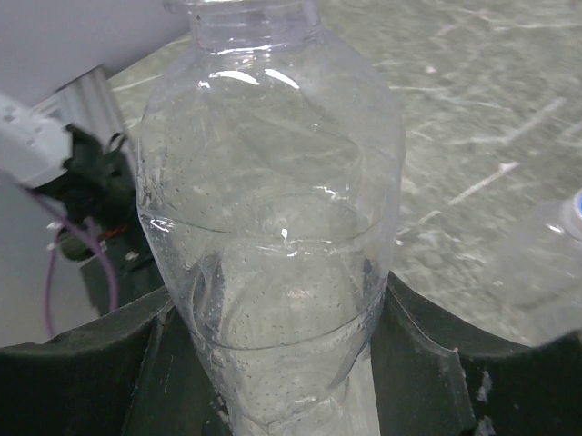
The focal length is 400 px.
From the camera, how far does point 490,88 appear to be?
51.2 centimetres

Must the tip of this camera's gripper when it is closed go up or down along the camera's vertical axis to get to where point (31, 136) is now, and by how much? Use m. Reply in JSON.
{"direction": "up", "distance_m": 0.099}

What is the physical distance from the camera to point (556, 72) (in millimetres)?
498

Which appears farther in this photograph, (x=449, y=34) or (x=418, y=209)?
(x=449, y=34)

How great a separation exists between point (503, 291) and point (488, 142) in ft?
0.620

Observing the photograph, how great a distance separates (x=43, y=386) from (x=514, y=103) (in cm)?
57.6

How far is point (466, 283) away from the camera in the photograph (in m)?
0.432

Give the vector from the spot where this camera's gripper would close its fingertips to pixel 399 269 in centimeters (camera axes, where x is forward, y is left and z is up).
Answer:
(30.7, -12.6, -4.2)

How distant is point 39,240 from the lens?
59.6 cm

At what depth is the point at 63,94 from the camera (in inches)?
27.78

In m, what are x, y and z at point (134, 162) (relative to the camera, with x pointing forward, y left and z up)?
(0.617, 0.241, 0.086)

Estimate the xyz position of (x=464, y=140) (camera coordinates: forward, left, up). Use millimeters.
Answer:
(495, -223, 100)

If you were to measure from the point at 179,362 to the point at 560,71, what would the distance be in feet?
1.961

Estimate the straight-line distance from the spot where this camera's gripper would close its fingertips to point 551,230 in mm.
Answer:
221

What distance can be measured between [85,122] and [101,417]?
0.705 metres

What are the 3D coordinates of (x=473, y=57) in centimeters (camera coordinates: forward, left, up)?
(53.6, -25.5, 22.5)

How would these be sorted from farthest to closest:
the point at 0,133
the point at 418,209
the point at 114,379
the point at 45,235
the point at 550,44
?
the point at 45,235 > the point at 550,44 > the point at 418,209 > the point at 0,133 > the point at 114,379

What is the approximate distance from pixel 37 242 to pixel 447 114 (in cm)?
61.3

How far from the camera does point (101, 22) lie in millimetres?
650

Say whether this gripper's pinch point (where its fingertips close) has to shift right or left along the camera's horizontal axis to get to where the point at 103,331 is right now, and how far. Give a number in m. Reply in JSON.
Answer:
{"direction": "left", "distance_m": 0.039}

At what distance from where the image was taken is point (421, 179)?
0.490 metres

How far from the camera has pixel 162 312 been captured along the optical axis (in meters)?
0.092

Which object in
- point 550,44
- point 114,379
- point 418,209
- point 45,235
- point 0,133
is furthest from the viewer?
point 45,235

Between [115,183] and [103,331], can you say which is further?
[115,183]

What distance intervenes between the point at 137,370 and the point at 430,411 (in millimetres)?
53

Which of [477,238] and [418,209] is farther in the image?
[418,209]

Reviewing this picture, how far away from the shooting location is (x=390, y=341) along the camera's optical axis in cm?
9.6
